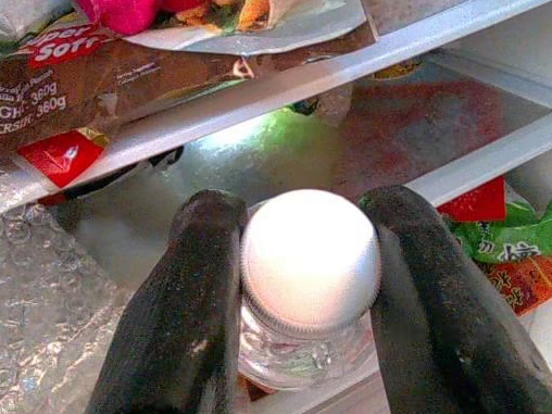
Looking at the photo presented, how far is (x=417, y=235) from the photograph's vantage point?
7.7 centimetres

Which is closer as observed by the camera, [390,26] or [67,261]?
[67,261]

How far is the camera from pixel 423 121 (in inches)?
19.25

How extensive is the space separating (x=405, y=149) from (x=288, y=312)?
1.339ft

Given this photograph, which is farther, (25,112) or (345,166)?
(345,166)

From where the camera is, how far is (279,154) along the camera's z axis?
0.508 m

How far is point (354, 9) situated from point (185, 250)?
166 mm

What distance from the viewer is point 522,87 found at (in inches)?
19.34

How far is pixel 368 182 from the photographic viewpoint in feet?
1.425

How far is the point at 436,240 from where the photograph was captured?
2.94 inches

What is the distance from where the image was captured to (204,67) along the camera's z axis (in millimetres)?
194

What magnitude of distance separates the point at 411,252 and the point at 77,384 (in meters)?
0.175

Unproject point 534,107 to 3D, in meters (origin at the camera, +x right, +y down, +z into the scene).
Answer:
(0.273, -0.106, 0.460)

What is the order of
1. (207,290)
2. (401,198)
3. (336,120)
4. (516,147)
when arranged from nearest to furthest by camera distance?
(207,290) → (401,198) → (516,147) → (336,120)

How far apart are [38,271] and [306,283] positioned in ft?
0.482

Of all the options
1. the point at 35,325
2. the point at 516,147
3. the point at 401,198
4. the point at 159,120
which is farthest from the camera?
the point at 516,147

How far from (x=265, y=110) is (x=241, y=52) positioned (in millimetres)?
44

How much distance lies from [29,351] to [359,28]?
0.197m

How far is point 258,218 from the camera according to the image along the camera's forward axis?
8.7cm

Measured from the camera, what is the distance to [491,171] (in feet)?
1.329

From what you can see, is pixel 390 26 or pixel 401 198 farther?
pixel 390 26

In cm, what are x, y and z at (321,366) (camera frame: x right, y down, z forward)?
(1.0, 3.6, 10.1)

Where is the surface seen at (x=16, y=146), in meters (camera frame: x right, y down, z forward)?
(-0.117, -0.027, 0.196)
